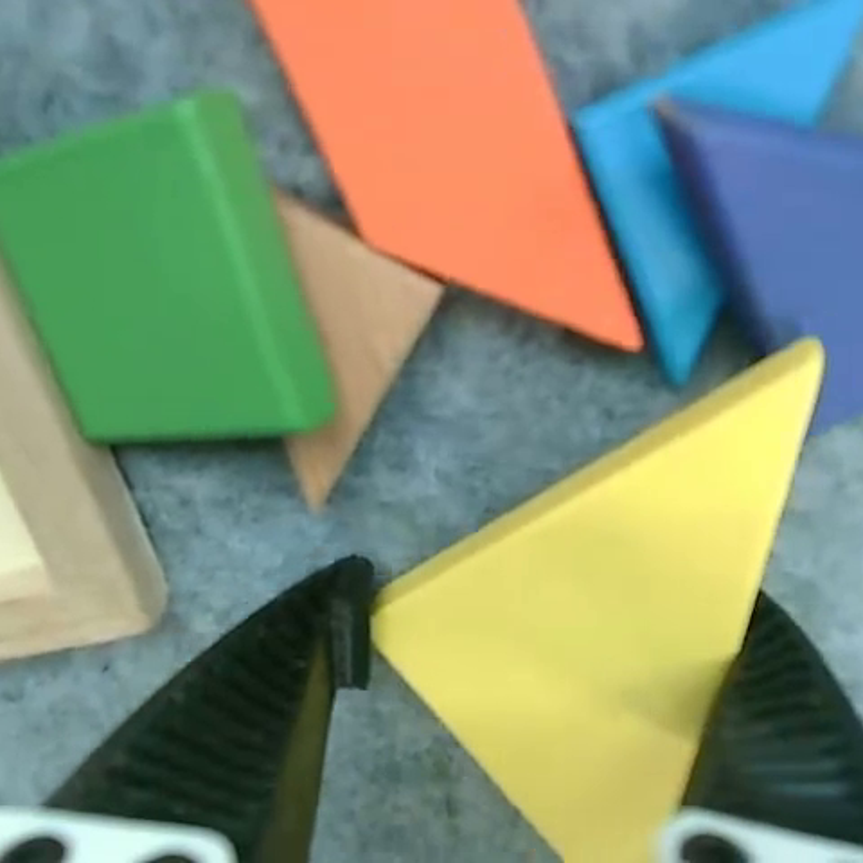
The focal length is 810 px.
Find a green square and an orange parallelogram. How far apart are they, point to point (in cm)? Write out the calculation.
Green square: at (135, 225), depth ≈ 8.7 cm
Orange parallelogram: at (430, 108), depth ≈ 8.7 cm
Gap across the image ≈ 3.4 cm
Depth gap = 8.7 - 8.7 = 0.0 cm
Distance = √(gap across the image² + depth gap²) = √(3.4² + 0.0²) = 3.4 cm
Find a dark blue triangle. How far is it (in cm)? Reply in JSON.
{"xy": [849, 241], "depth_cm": 8.6}
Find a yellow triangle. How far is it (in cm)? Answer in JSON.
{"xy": [570, 637], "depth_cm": 10.7}
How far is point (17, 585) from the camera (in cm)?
11.5
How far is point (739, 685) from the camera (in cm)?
9.7
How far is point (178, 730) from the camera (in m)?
0.09
